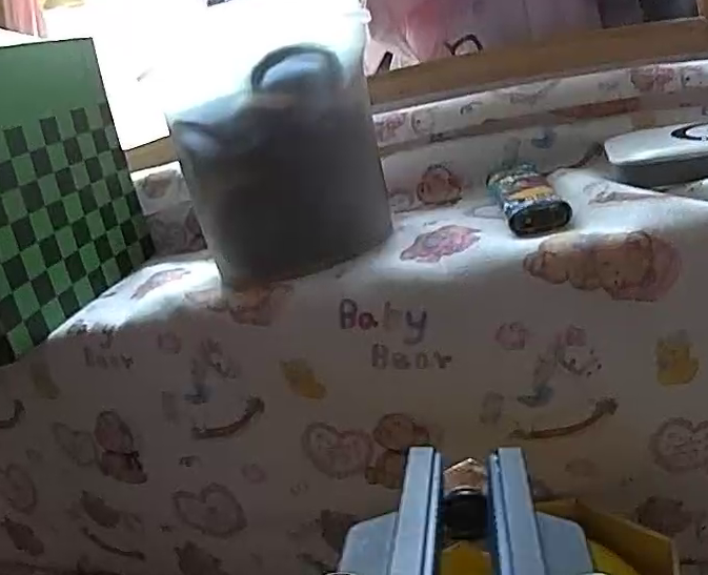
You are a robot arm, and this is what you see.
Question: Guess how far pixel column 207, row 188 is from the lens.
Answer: Roughly 23.9 cm

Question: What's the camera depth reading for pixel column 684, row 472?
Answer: Roughly 20.4 cm

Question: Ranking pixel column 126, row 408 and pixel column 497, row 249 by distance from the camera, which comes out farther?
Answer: Pixel column 126, row 408

